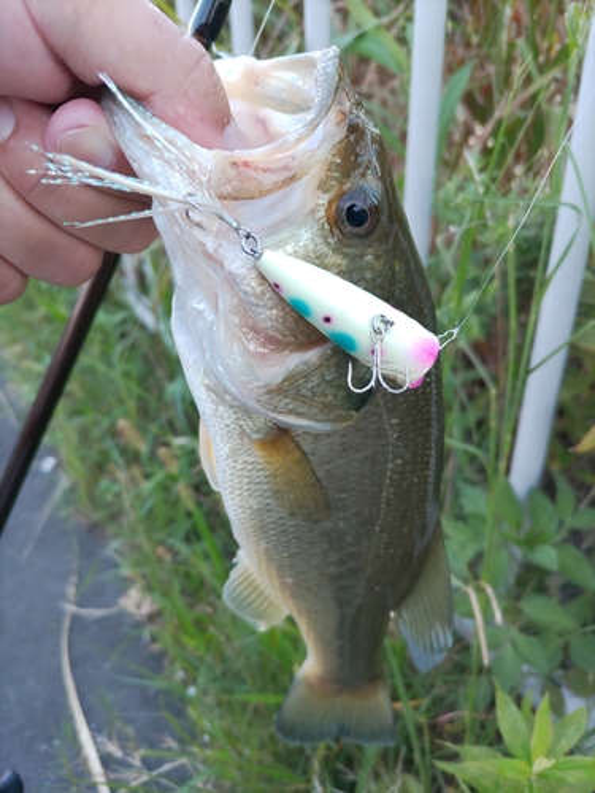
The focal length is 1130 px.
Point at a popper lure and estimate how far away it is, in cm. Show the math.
Position in the image: (349, 317)
Edges: (235, 230), (427, 371)
Span in the image = sqrt((427 - 235)**2 + (371 - 230)**2) = 238 px
Actual span ~ 6.8 cm
Distance = focal length * actual span / span in the image = 1130 * 6.8 / 238 = 32.3 cm
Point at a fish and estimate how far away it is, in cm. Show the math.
Position in the image: (292, 381)
Edges: (240, 57), (373, 743)
Span in the image = sqrt((373 - 240)**2 + (743 - 57)**2) = 699 px
Actual span ~ 23.2 cm
Distance = focal length * actual span / span in the image = 1130 * 23.2 / 699 = 37.5 cm
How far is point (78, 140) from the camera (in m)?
0.342
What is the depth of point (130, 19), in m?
0.334
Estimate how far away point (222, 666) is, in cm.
53.2
